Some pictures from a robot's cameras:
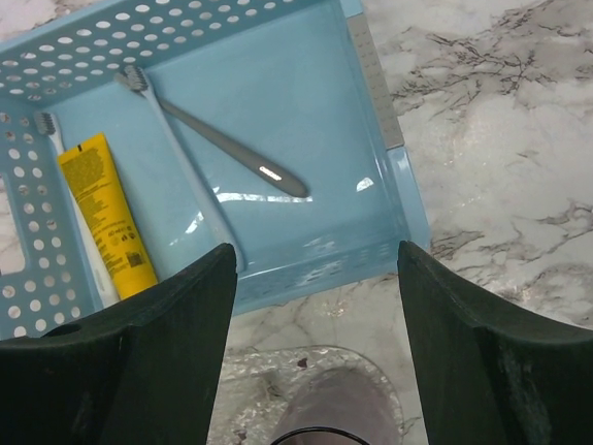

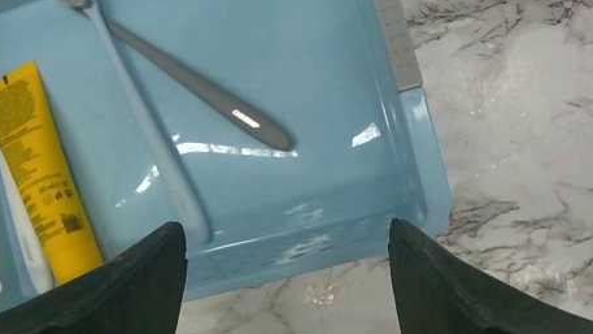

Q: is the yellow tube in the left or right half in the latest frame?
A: left
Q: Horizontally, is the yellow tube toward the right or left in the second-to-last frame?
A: left
